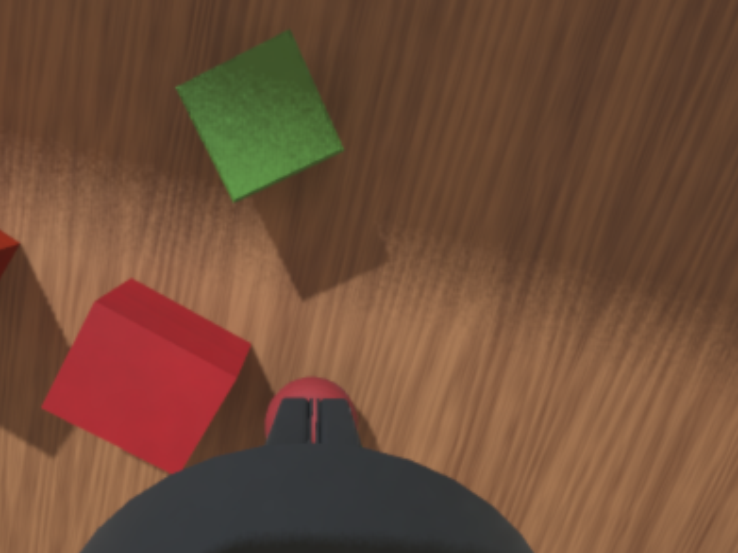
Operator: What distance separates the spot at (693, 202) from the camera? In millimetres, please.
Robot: 235
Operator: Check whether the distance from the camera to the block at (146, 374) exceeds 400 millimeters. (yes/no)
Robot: no
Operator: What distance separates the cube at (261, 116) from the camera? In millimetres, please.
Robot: 169
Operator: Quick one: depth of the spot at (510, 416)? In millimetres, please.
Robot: 257
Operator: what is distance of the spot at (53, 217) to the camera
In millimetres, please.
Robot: 216
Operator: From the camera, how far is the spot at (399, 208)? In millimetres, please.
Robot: 226
